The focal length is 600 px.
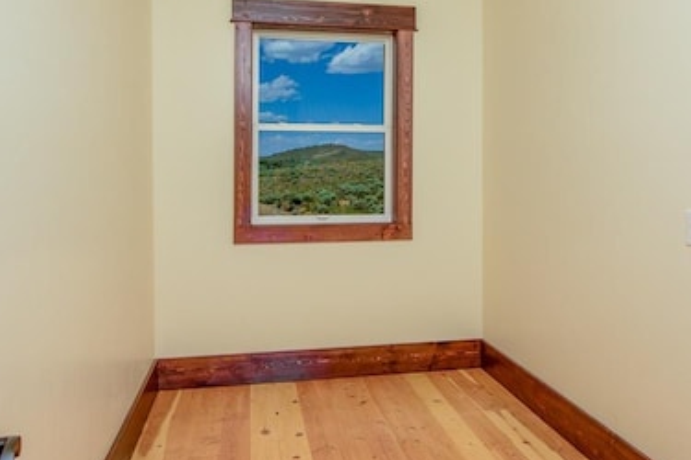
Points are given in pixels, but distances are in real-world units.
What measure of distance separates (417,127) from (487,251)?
0.90 meters

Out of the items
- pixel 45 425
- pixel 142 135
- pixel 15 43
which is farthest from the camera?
pixel 142 135

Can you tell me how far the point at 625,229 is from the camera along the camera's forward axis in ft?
7.79

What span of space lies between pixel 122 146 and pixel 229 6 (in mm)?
1292

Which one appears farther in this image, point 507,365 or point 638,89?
point 507,365

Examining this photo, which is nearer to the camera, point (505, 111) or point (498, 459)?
point (498, 459)

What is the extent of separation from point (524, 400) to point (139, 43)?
108 inches

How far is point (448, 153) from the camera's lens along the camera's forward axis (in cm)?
379

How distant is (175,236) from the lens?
11.7ft

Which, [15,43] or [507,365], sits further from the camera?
[507,365]

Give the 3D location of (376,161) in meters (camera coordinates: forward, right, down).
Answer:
(3.86, 0.21, -0.45)

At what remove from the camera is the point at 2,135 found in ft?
4.47

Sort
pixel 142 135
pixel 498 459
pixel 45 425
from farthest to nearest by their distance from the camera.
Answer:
pixel 142 135, pixel 498 459, pixel 45 425

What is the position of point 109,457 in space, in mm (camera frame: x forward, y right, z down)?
(2396, -880, 849)

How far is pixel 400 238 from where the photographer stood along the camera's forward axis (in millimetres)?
3768

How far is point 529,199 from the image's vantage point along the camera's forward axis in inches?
125

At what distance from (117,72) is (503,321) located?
247cm

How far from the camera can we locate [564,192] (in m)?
2.83

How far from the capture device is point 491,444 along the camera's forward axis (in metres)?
2.83

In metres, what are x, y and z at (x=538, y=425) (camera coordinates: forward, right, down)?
(3.01, 0.97, 0.97)

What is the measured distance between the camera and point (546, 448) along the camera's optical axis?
278 centimetres

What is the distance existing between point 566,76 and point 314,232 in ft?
5.64

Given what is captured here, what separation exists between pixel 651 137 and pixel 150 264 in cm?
262
